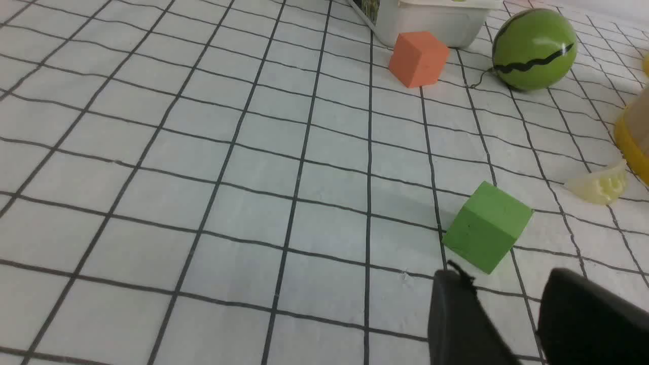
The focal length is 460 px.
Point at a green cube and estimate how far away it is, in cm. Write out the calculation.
Position in the image: (492, 218)
Endpoints: (465, 259), (508, 195)
Span in pixels = sqrt((508 - 465)**2 + (259 - 195)**2) = 77 px
Physical span ~ 4.7 cm
Depth = focal length * physical span / span in pixels = 460 * 4.7 / 77 = 28.1 cm
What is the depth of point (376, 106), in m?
0.376
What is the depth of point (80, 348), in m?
0.189
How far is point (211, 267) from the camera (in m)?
0.232
